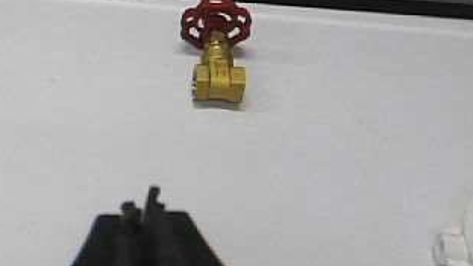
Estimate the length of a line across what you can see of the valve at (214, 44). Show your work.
True span ≈ 7.3 cm
Opposite edges: (210, 99), (218, 0)
Apparent span = sqrt((218 - 210)^2 + (99 - 0)^2) = 99 px
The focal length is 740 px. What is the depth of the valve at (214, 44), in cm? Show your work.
Distance from the camera = focal length * true span / apparent span = 740 * 7.3 / 99 = 54.6 cm
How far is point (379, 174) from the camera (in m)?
0.473
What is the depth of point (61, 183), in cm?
44.6
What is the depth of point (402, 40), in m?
0.586
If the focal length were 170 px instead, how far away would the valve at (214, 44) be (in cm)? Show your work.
Distance from the camera = focal length * true span / apparent span = 170 * 7.3 / 99 = 12.5 cm
